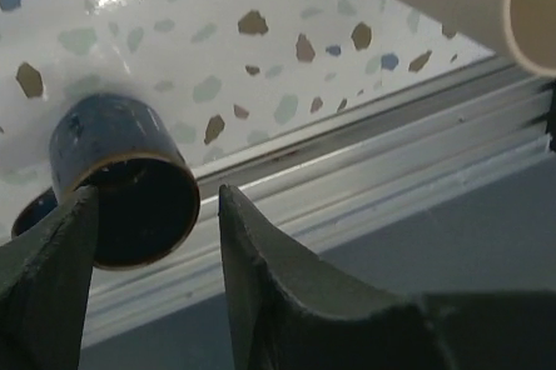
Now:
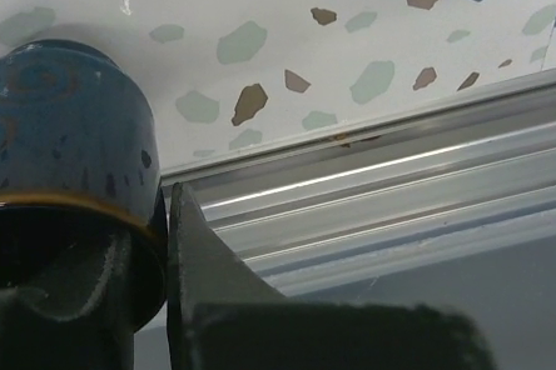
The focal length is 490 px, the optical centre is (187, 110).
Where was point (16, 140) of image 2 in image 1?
[111, 134]
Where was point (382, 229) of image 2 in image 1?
[308, 215]
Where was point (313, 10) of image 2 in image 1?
[246, 67]
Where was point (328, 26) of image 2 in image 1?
[255, 76]
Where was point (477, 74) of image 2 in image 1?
[346, 100]
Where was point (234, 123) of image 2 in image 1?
[206, 142]
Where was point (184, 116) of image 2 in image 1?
[175, 140]
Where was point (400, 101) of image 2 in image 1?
[304, 121]
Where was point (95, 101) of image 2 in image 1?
[141, 117]
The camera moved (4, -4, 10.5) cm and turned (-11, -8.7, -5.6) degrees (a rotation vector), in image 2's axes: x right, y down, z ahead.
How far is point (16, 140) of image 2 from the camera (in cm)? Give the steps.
In image 1: (111, 134)
Lens distortion: small
With the camera's turn undone = (111, 134) rotated by (11, 8.7, 5.6) degrees = (188, 36)
Shift in x = 188 - 16 = 172 px
Pixels from centre = 188 - 187 = 1 px
Depth = (focal length * move right - pixels from centre * move ahead) / shift = (490 * 4 - 1 * 10.5) / 172 = (1960 - 10.5) / 172 = 1949.5 / 172 = 11.3 cm
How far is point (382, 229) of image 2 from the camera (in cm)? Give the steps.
In image 1: (308, 215)
Lens distortion: small
With the camera's turn undone = (308, 215) rotated by (11, 8.7, 5.6) degrees = (380, 137)
Shift in y = 137 - 229 = -92 px
Pixels from centre = 137 - 110 = 27 px
Depth = (focal length * move down - pixels from centre * move ahead) / shift = (490 * (-4) - 27 * 10.5) / (-92) = (-1960 - 283.5) / (-92) = -2243.5 / (-92) = 24.4 cm
